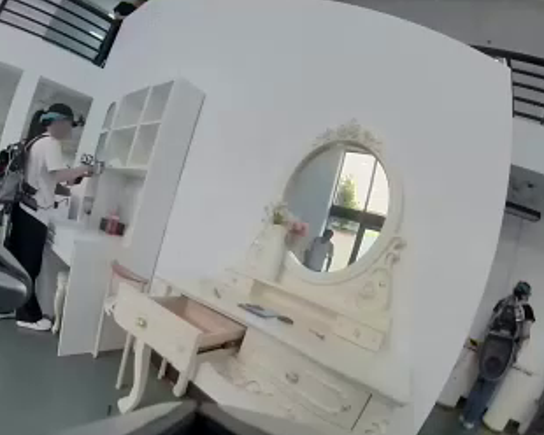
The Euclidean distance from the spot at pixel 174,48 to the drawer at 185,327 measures 248 cm.
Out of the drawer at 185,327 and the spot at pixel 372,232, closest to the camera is the drawer at 185,327.
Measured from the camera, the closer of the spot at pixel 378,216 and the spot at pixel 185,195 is the spot at pixel 378,216.
